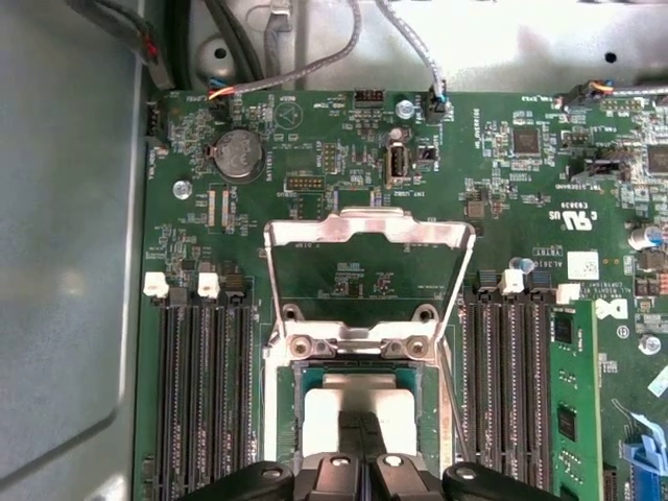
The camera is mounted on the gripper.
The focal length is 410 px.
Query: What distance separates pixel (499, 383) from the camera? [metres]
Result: ~0.165 m.
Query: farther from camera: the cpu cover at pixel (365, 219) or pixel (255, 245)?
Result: Pixel (255, 245).
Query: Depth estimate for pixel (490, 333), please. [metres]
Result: ~0.166 m.
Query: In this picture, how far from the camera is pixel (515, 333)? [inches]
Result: ~6.5 in.
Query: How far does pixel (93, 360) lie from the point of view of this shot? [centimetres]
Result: ~14.3 cm.
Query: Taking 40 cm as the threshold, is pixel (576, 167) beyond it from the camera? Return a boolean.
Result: False
